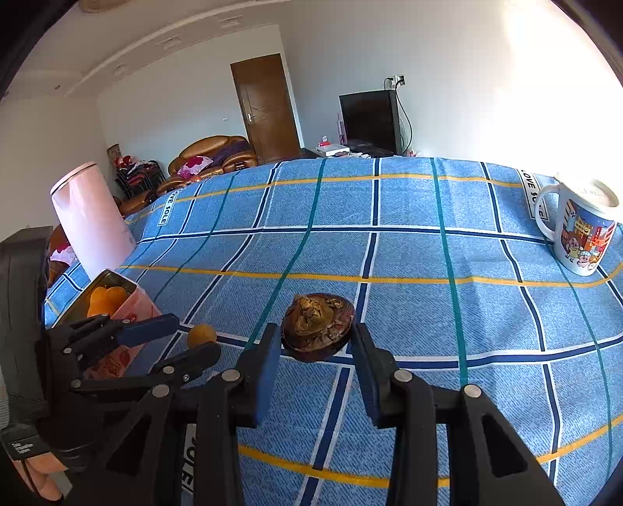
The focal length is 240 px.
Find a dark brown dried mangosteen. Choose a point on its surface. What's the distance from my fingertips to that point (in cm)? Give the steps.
Where the fingertips would meet: at (316, 334), depth: about 12.9 cm
Dark brown dried mangosteen: at (317, 326), depth: about 11.5 cm
Ahead = object depth - fingertip depth = 11.5 - 12.9 = -1.4 cm
Right of the fingertips: about 0.0 cm
Down from the fingertips: about -0.8 cm
Distance = sqrt(ahead^2 + right^2 + down^2) = sqrt((-1.4)^2 + 0.0^2 + (-0.8)^2) = 1.6 cm
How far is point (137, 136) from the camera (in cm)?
281.3
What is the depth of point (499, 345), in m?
0.124
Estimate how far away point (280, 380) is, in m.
0.148
